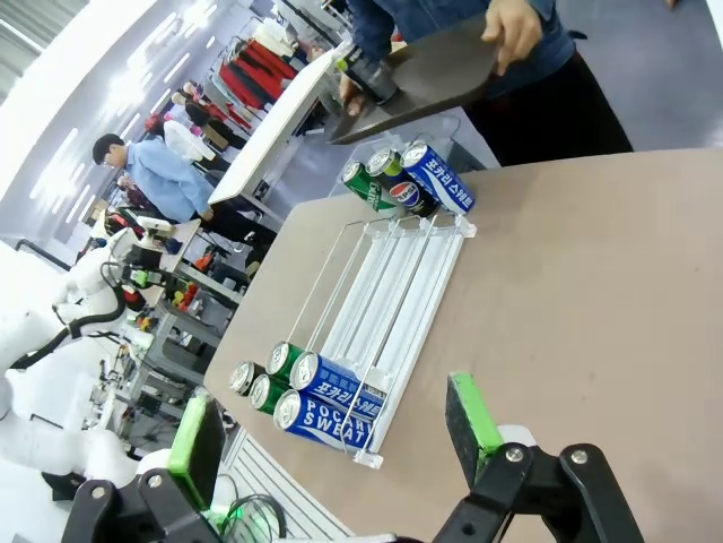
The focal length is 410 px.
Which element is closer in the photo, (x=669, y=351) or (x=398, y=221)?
(x=669, y=351)

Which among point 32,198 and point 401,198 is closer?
point 401,198

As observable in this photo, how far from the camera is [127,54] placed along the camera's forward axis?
3435 mm

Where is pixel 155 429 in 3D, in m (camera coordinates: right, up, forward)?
(-1.672, -1.206, 2.900)

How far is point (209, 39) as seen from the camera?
12.846 feet

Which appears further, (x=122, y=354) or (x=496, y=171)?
(x=122, y=354)

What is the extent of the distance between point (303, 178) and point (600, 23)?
2.91 metres

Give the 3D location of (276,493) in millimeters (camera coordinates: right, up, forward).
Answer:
(-195, -484, 837)

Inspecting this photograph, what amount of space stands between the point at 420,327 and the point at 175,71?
4.57 metres

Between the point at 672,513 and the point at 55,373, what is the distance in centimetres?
317.9

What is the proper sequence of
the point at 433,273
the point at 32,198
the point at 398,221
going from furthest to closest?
the point at 32,198
the point at 398,221
the point at 433,273

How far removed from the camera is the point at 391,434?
527mm

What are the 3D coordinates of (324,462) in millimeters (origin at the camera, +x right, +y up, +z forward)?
(-57, -277, 585)

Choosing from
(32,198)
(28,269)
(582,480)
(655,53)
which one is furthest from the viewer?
(32,198)

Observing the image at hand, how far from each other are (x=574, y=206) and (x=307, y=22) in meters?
3.85

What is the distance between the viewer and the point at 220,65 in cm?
366.1

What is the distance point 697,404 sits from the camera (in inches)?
10.79

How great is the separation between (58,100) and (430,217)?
431.2 centimetres

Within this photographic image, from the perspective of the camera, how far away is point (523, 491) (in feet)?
0.29

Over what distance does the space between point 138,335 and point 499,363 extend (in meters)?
2.37

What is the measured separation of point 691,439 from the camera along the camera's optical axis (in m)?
0.26

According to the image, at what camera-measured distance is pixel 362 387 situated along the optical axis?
1.692 feet

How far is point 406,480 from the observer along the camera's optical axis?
1.544 ft
